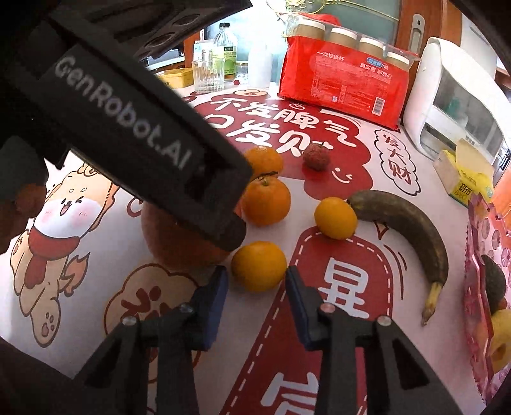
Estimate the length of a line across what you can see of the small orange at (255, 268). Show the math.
True size ≈ 3.2 cm
Endpoints: (239, 283), (280, 248)
Size in the image = sqrt((280 - 239)^2 + (283 - 248)^2) = 54 px
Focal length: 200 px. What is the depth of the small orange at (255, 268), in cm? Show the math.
Distance from the camera = focal length * true size / size in the image = 200 * 3.2 / 54 = 11.9 cm
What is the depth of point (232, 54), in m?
0.399
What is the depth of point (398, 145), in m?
0.294
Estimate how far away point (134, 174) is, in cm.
3.3
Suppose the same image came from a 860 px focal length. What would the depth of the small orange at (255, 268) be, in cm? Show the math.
Distance from the camera = focal length * true size / size in the image = 860 * 3.2 / 54 = 51.0 cm
